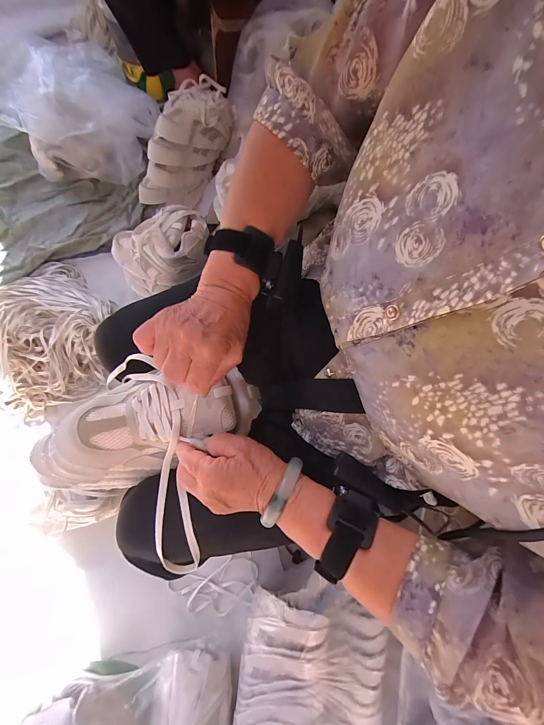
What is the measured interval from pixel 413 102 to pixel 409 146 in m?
0.02

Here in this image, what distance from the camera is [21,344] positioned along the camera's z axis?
0.72 m

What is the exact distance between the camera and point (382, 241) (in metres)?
0.20

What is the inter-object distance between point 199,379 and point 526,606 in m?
0.27

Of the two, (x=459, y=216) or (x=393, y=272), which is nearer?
(x=459, y=216)

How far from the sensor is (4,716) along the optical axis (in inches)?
24.56

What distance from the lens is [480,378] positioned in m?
0.16

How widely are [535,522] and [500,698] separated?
4.52 inches

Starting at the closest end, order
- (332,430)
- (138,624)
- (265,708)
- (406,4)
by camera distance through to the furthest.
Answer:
(406,4), (332,430), (265,708), (138,624)

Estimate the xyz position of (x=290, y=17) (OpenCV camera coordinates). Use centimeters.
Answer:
(4.6, -86.4, 75.5)

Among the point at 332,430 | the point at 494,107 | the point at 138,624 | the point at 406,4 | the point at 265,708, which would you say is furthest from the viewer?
the point at 138,624

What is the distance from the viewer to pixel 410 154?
188 mm

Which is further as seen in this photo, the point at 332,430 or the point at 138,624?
the point at 138,624

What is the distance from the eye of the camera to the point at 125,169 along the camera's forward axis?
890 millimetres

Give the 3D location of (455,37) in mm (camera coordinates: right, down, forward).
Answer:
(95, -168, 156)

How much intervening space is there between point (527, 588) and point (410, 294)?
0.647ft

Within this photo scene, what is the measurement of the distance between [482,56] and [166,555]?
18.91 inches

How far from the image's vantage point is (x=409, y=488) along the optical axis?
262mm

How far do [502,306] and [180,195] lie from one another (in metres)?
0.80

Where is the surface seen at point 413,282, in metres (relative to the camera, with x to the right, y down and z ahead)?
(0.088, -0.050, 0.187)

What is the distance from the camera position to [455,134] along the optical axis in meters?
0.17

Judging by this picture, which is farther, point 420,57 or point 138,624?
point 138,624

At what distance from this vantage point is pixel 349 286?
0.23 meters
